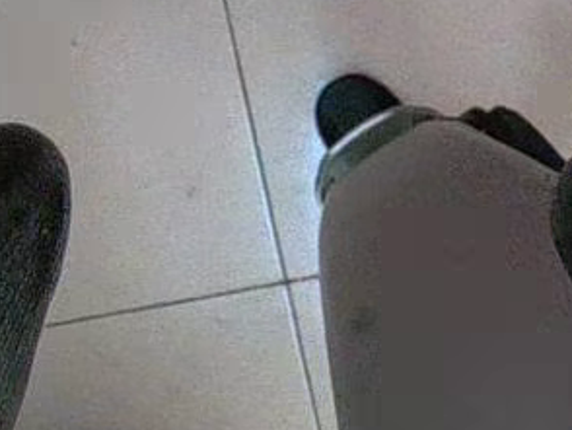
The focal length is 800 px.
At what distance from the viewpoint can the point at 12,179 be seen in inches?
3.34

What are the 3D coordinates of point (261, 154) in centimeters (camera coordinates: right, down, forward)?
(-2.1, -5.0, 64.4)

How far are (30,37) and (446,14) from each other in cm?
33.6

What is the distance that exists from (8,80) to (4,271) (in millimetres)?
598

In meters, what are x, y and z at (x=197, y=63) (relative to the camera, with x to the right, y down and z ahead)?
(-0.073, -0.124, 0.627)

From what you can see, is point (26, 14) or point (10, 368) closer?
point (10, 368)

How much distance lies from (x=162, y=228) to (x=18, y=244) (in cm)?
57.4

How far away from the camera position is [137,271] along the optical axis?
0.658 metres

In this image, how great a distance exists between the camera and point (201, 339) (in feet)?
2.198

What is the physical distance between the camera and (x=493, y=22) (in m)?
0.607

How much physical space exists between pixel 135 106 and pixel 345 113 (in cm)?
17.0

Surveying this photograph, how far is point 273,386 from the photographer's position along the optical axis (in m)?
0.674

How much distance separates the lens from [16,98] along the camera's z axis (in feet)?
2.074

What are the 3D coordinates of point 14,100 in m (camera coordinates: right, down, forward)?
(-0.225, -0.095, 0.633)

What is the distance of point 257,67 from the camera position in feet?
2.088

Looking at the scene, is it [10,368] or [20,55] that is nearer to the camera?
[10,368]

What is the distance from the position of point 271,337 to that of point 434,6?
30.0 centimetres

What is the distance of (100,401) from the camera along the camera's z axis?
2.246ft

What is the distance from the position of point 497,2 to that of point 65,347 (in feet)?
1.492

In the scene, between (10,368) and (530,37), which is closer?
(10,368)

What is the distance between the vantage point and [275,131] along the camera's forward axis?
638 mm
